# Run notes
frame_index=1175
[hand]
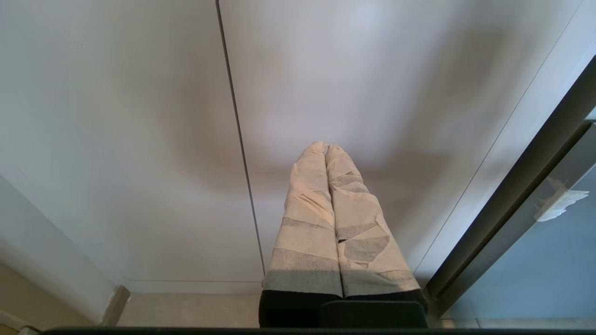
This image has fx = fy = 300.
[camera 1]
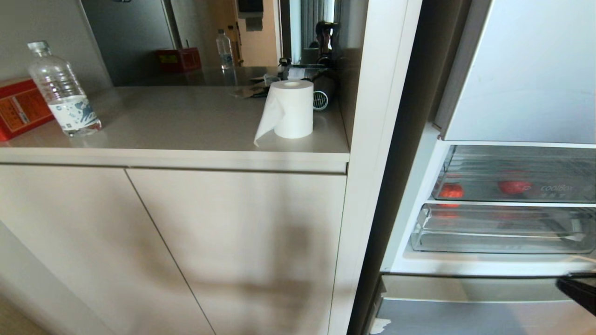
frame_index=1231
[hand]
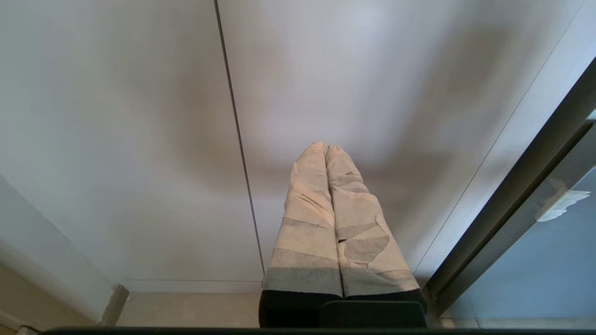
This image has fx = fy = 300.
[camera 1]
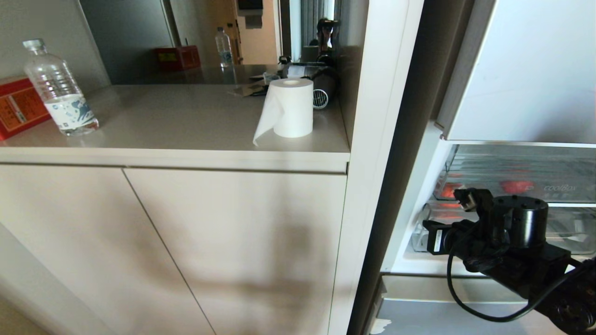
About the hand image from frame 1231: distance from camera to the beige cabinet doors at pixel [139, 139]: 20.8in
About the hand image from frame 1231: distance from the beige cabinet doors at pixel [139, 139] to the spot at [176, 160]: 2.8in
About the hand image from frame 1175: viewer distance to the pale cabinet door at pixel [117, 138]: 20.7in
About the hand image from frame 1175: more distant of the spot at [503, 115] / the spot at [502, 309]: the spot at [502, 309]
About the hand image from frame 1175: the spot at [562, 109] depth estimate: 20.4in
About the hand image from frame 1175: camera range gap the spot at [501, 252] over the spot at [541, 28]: 11.8in
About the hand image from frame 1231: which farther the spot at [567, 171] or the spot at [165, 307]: the spot at [165, 307]
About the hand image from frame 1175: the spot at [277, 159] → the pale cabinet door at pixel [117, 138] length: 11.2in
